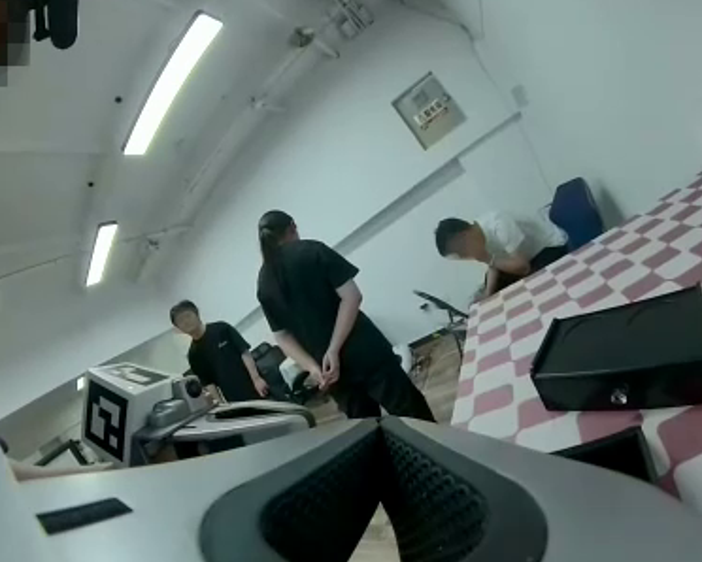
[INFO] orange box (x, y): can't see any orange box
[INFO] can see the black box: yes
